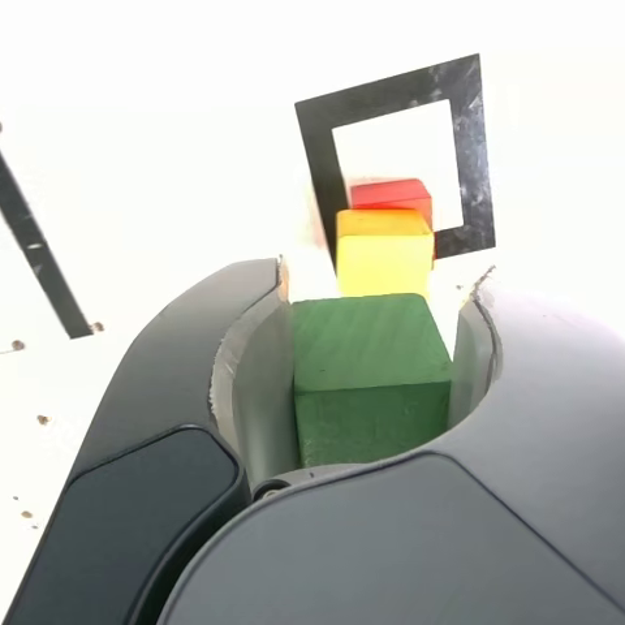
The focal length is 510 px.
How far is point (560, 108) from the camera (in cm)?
26.1
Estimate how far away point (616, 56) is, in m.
0.248
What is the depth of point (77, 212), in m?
0.309
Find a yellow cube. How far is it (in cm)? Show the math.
Pixel: (386, 246)
Edge pixels: (337, 253), (432, 253)
Apparent size = 432 - 337 = 95 px
Physical size ≈ 4.2 cm
Distance = focal length · physical size / apparent size = 510 · 4.2 / 95 = 22.5 cm
